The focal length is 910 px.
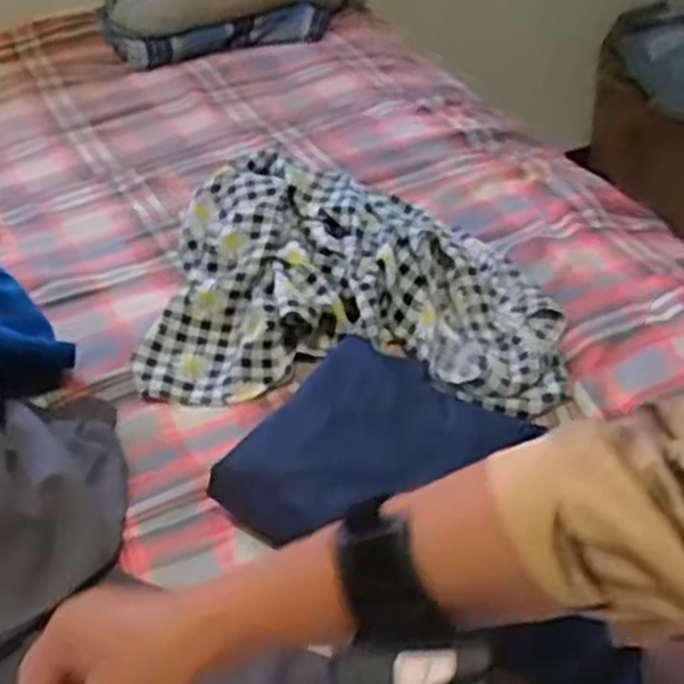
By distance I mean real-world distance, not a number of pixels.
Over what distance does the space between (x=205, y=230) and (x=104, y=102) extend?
43.6cm

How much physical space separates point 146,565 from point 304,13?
99.0 cm

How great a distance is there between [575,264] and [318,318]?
0.263 metres

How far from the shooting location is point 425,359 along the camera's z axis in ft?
2.494

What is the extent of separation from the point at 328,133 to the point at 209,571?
0.685 meters

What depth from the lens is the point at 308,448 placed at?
63.5 centimetres

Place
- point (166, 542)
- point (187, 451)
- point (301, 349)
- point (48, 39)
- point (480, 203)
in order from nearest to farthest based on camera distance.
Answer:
point (166, 542) < point (187, 451) < point (301, 349) < point (480, 203) < point (48, 39)

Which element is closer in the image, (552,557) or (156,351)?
(552,557)

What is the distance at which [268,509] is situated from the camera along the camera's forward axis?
2.009ft

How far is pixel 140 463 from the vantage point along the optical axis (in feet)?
2.322

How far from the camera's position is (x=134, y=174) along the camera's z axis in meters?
1.068

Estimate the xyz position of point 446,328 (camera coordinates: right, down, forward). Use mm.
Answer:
(88, -11, 774)

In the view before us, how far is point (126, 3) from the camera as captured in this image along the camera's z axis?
1460 millimetres

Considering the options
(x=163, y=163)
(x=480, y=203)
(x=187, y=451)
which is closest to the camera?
(x=187, y=451)

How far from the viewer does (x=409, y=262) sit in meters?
0.804

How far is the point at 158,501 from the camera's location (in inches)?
26.68

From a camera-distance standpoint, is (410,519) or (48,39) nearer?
(410,519)

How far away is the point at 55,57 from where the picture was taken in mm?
1345

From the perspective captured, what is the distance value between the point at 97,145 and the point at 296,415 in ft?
2.021

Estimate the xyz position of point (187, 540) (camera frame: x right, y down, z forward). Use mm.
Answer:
(-112, 144, 647)

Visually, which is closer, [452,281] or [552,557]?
[552,557]

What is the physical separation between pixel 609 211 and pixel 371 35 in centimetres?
54.3

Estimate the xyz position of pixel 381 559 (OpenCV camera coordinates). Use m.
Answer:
(0.017, 0.096, 0.395)
